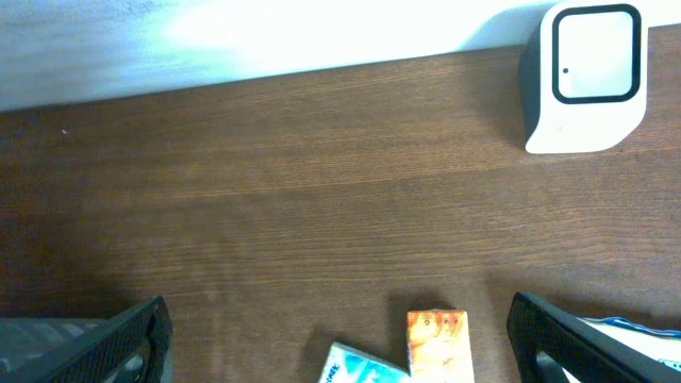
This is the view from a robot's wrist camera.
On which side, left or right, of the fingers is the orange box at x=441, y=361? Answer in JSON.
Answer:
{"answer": "right"}
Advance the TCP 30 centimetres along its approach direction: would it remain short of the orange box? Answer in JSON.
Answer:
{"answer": false}
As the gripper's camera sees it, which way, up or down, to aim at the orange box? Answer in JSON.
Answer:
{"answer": "down"}
